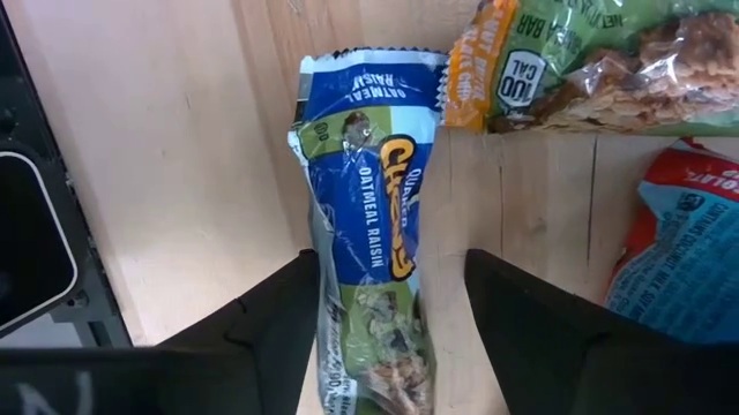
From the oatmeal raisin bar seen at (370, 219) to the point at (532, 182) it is 47 millimeters.
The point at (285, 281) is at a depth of 82 millimeters.
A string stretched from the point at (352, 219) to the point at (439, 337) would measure 59 millimeters.
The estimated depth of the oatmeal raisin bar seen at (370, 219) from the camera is 75 millimeters.
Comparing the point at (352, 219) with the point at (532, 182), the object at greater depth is the point at (532, 182).
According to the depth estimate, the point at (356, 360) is 84 millimeters from the camera.
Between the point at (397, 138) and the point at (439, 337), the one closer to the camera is the point at (397, 138).
